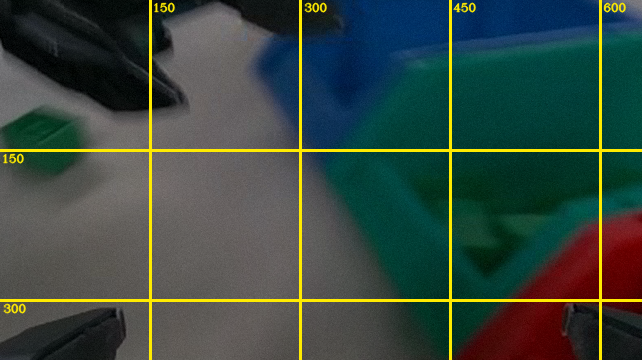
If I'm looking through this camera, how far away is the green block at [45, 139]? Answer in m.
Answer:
Its depth is about 0.343 m.
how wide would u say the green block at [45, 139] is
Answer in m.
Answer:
It measures about 0.044 m.
